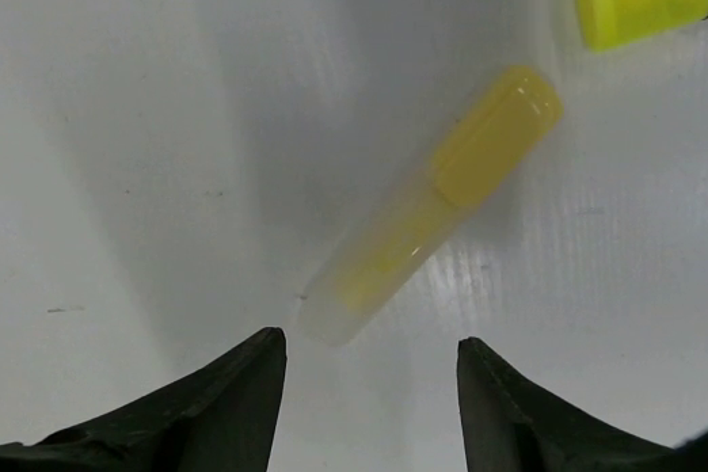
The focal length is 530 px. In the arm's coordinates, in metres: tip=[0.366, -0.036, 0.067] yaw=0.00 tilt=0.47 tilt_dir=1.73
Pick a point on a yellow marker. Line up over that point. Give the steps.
Yellow marker: pixel (521, 109)
Spot straight below the gripper: (386, 278)
Offset right in the image ≈ 0.043 m
Offset up in the image ≈ 0.059 m
Image right, in the arm's axes = (cos(yaw), sin(yaw)) = (cos(0.00), sin(0.00)) = (1.000, 0.000)
Image up, in the arm's axes = (-sin(yaw), cos(yaw)) = (0.000, 1.000)
Move = offset right × image right + offset up × image up = 0.043 × (1.000, 0.000) + 0.059 × (0.000, 1.000) = (0.043, 0.059) m
Goal = tip + move = (0.366, -0.036) + (0.043, 0.059) = (0.409, 0.023) m
Length of the move = √(0.043² + 0.059²) = 0.073 m
Lined up before the move (within 0.02 m)? 0.073 ≥ 0.02, so no
